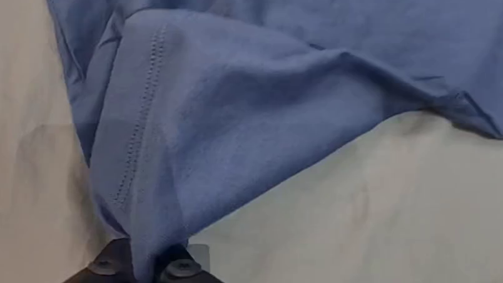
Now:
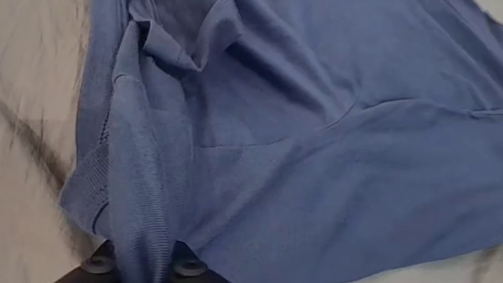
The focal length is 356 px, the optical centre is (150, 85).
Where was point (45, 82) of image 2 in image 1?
out of view
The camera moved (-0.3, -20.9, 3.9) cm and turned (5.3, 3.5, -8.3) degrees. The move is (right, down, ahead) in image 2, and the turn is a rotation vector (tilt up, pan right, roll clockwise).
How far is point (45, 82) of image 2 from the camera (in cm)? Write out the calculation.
Match in image 1: out of view, so can't triangulate
Estimated depth ≈ 22.2 cm
